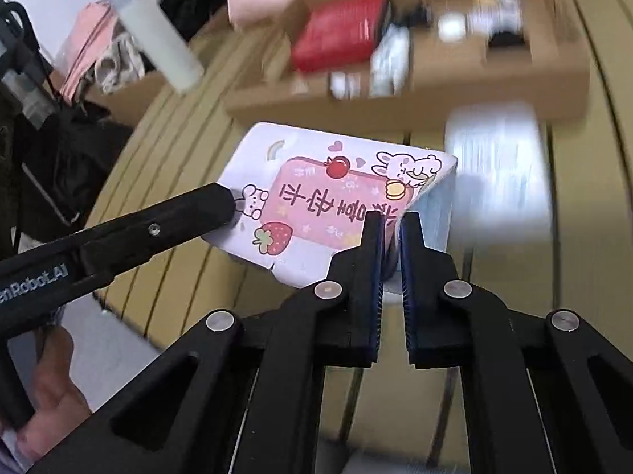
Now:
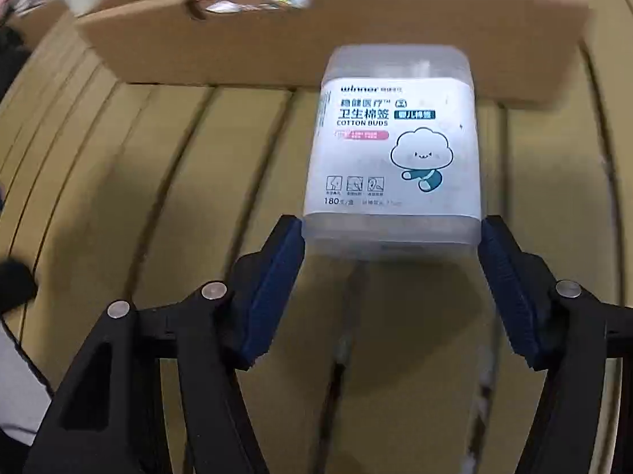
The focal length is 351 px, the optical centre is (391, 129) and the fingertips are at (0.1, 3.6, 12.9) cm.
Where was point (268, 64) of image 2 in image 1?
[386, 120]
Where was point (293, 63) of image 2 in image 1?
[404, 116]
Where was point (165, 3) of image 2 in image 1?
[306, 93]
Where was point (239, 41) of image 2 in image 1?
[364, 112]
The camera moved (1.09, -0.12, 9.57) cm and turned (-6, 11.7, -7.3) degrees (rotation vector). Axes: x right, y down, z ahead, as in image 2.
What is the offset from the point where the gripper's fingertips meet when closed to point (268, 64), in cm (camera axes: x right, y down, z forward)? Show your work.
Match in image 1: (386, 120)
Lens distortion: too large to triangulate
Depth: about 17.8 cm
Right of the camera: about -6.6 cm
Down from the camera: about -3.5 cm
From the fingertips = (right, down, depth) - fingertips = (-6.6, -3.5, 17.8) - (0.1, 3.6, 12.9) = (-6.7, -7.1, 4.9) cm
Would closing now pinch that exact spot? no
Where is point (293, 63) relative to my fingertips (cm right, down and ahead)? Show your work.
Match in image 1: (404, 116)
Lens distortion: too large to triangulate
Depth: about 17.4 cm
Right of the camera: about -5.1 cm
Down from the camera: about -3.4 cm
From the fingertips = (right, down, depth) - fingertips = (-5.1, -3.4, 17.4) - (0.1, 3.6, 12.9) = (-5.2, -7.0, 4.5) cm
Would closing now pinch that exact spot? no
